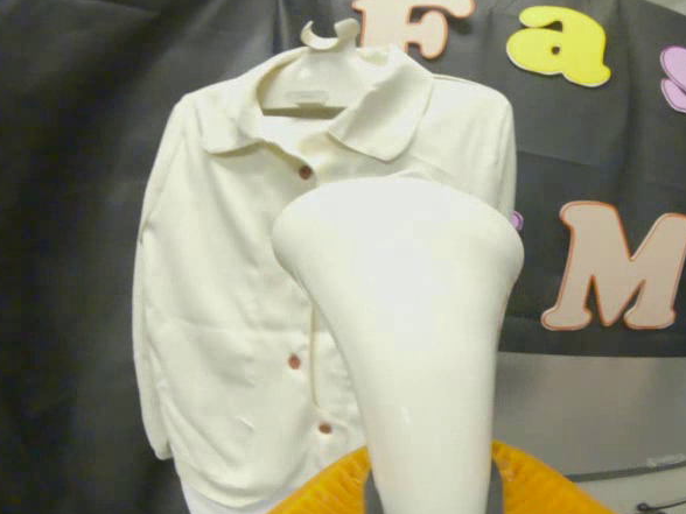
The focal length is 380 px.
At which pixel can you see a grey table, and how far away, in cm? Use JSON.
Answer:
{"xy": [655, 407], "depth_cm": 32.9}

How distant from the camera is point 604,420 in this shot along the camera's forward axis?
324 millimetres

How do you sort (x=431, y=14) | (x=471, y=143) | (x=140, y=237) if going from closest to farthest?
(x=471, y=143)
(x=140, y=237)
(x=431, y=14)

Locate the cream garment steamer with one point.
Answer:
(414, 360)

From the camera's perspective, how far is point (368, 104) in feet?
1.108

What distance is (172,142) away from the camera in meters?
0.425

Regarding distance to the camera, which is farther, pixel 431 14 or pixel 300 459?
pixel 431 14

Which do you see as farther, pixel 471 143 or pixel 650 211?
pixel 650 211

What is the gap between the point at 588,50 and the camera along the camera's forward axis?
1.836ft

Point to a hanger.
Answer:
(324,36)

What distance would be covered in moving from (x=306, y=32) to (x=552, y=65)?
1.760 feet

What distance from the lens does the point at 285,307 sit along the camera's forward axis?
38.1 cm

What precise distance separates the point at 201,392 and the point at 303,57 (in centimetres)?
45.9

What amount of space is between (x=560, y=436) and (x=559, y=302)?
1.386 ft

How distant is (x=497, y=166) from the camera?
1.084 feet

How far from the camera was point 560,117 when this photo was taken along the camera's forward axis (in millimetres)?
606

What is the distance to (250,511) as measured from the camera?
39.8cm

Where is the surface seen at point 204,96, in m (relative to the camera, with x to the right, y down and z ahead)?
(-0.194, -0.234, 0.421)

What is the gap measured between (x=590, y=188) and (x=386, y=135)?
0.507 m

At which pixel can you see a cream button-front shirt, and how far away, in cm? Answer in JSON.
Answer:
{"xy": [245, 315], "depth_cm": 39.2}

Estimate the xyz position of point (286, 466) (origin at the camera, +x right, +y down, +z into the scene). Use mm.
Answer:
(-87, 283, 385)
